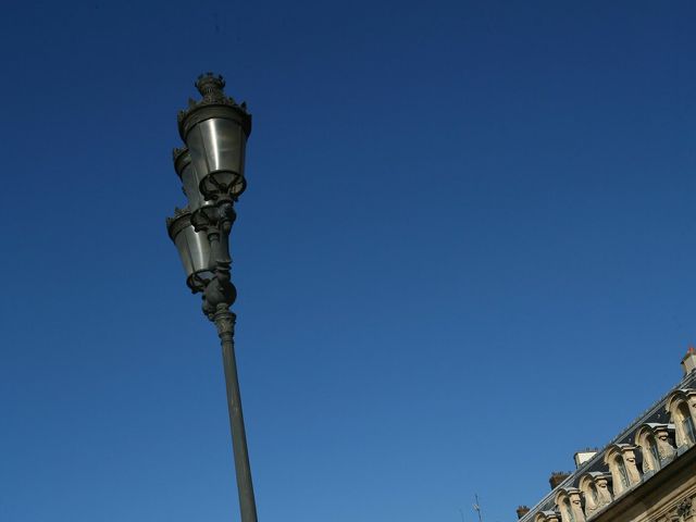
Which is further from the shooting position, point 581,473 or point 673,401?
point 581,473

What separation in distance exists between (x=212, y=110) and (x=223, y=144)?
0.46 meters

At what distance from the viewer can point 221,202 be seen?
41.4 feet

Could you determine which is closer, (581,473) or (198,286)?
(198,286)

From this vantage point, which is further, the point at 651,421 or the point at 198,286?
the point at 651,421

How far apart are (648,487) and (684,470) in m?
3.13

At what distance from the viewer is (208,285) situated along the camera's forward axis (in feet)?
41.5

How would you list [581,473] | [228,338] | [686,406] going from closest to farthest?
1. [228,338]
2. [686,406]
3. [581,473]

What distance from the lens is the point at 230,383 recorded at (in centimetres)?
1177

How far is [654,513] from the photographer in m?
51.0

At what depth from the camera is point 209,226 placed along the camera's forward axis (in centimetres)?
1268

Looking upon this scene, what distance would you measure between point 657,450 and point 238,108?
43.6 m

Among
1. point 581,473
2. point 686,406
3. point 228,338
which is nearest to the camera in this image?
point 228,338

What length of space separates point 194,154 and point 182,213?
1.03m

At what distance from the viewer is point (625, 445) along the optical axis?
54281mm

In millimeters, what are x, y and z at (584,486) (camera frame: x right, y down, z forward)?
(13212, 12604, 58594)

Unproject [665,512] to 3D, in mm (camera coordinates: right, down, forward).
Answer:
(15157, 12037, 50156)

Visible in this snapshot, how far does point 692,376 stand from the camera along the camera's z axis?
174ft

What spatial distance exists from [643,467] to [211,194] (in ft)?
147

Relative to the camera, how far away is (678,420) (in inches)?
1983

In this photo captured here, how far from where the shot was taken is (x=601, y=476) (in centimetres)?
5672

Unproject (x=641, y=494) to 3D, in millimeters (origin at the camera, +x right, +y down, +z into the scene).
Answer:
(14537, 11570, 52031)

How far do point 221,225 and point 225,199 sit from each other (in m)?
0.32
